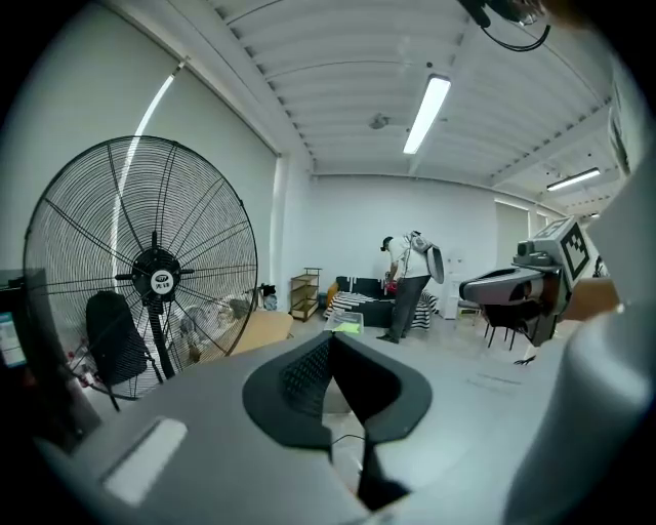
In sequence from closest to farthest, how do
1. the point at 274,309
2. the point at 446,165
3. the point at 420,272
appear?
1. the point at 420,272
2. the point at 274,309
3. the point at 446,165

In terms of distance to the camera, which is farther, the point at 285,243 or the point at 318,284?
the point at 318,284

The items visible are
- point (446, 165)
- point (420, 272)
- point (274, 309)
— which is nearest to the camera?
point (420, 272)

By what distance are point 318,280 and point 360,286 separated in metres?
0.80

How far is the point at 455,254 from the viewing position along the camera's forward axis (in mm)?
2298

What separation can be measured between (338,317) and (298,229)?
1.53m

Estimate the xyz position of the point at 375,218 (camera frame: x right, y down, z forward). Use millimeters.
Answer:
(822, -703, 2702)

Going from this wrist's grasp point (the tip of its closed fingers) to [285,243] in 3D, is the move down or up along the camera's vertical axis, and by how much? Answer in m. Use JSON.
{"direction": "up", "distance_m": 0.250}

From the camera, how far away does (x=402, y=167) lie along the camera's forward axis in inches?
97.61

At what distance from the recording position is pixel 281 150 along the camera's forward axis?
1929mm

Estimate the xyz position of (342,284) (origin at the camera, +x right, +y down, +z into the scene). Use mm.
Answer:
(230, 503, 2819)

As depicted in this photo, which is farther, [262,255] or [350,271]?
[350,271]

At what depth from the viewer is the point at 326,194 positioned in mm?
2860

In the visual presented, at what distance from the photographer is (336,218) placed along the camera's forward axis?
2.84m

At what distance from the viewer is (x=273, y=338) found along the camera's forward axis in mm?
1031

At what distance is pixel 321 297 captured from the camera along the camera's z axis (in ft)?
9.18

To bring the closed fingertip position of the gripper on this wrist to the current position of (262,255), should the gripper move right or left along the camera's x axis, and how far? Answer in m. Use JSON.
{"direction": "left", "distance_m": 0.870}

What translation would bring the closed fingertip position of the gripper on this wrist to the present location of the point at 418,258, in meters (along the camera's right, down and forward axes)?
(0.948, -0.037, 1.430)

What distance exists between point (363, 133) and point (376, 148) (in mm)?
395

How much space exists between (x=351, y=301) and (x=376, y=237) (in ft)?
4.09

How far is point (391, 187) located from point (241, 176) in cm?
245.2

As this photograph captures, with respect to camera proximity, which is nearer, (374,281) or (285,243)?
(285,243)

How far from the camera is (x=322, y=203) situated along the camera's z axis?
9.432 feet

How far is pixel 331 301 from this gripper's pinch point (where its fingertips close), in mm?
2263

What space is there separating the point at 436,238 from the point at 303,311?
2.61 meters

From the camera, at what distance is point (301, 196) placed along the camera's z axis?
254.7cm

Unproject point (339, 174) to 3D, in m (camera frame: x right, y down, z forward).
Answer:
(0.182, -1.619, 2.804)
